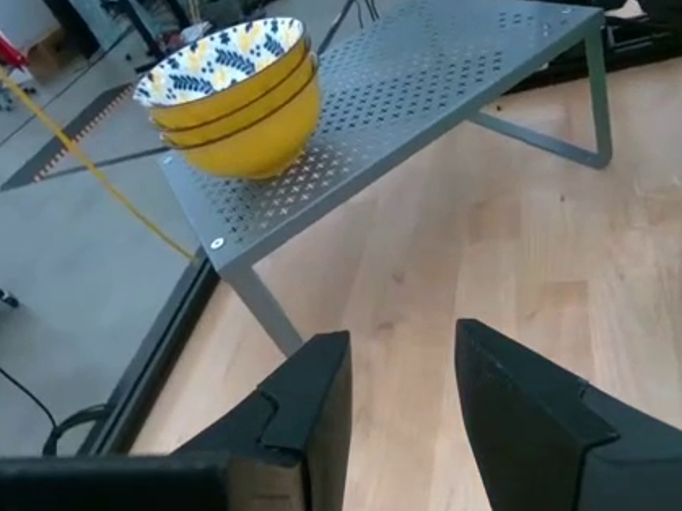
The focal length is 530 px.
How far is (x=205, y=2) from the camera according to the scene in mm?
3698

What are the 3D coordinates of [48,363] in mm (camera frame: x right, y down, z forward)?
(-1091, 402, 1969)

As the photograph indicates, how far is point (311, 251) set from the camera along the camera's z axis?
1.700ft

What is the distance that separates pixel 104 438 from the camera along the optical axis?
0.435 m

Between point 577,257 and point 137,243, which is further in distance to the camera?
point 137,243

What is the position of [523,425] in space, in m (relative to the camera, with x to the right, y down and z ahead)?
(0.025, 0.023, 0.072)

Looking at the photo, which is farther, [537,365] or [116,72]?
[116,72]

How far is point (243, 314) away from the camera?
494 mm

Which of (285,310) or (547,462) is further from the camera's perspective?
(285,310)

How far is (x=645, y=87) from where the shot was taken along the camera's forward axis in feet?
1.587

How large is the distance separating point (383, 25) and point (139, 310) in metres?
1.743

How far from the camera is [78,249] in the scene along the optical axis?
8.372 ft

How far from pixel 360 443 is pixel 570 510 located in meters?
0.305

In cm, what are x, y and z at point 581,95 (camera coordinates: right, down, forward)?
(24.0, -16.0, 51.5)

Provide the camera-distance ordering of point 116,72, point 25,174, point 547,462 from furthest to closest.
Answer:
1. point 116,72
2. point 25,174
3. point 547,462

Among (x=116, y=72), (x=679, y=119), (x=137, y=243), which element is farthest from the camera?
(x=116, y=72)

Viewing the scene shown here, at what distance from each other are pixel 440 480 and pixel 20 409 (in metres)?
1.986

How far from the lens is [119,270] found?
7.374 ft

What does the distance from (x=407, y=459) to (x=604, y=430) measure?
0.288 metres

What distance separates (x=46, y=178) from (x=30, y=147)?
83.9 centimetres

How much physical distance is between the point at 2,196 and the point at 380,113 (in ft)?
13.218

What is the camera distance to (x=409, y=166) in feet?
1.801

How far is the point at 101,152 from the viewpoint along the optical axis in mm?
3425
